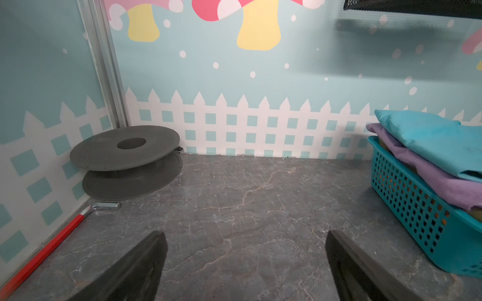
* **the basket at (407, 206) forward separation from the fingertips along the approach axis:** 154 mm
* **the basket at (407, 206) side relative to gripper (left/right):** right
